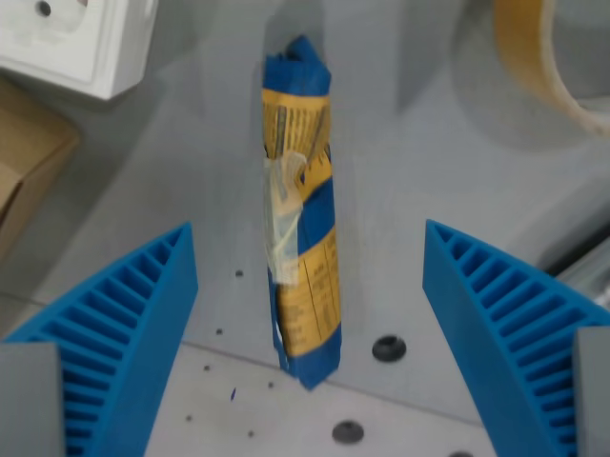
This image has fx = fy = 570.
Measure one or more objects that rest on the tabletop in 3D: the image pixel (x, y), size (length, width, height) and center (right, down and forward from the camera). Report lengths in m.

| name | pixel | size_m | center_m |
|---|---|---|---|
| rolled blue yellow wrapper | [302, 251] | [0.149, 0.030, 0.038] | [-0.001, -0.002, 0.253] |

